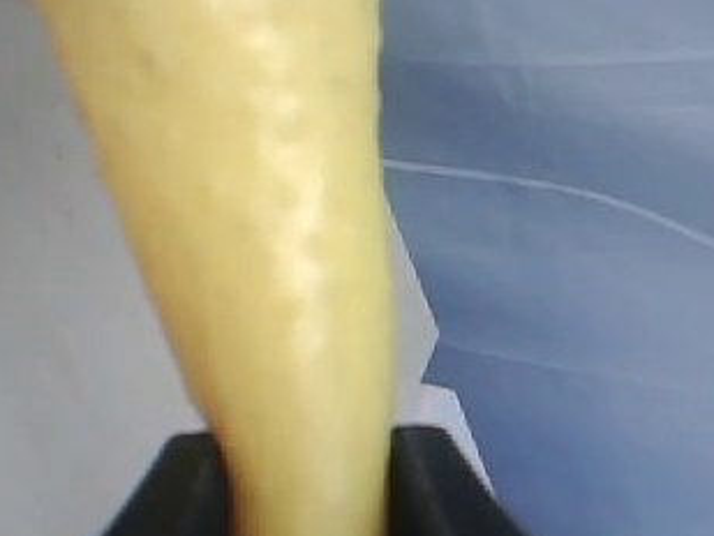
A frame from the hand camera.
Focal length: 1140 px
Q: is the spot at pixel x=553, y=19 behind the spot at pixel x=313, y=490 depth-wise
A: yep
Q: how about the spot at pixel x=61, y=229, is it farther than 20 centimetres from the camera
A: yep
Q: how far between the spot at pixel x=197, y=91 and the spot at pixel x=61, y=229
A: 30.5 centimetres
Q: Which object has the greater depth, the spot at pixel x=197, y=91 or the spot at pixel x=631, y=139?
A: the spot at pixel x=631, y=139
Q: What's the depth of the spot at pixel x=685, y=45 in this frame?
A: 60.6 centimetres
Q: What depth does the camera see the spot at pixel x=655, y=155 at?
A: 68.1 centimetres
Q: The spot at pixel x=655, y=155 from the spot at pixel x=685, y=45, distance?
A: 9.0 centimetres
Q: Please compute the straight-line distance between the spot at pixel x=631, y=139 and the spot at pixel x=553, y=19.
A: 9.5 centimetres
